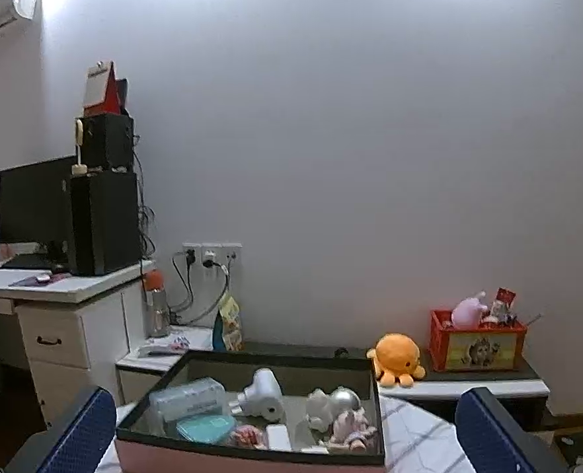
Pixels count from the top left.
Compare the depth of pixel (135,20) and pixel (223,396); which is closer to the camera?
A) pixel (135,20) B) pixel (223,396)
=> B)
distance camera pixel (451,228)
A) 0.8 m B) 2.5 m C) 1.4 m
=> C)
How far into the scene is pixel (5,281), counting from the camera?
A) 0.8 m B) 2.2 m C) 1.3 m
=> C)
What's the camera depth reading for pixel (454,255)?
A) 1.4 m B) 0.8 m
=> A)
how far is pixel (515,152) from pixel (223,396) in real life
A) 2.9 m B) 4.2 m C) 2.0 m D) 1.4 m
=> D)
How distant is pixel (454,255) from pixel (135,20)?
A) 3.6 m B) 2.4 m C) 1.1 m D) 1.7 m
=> D)
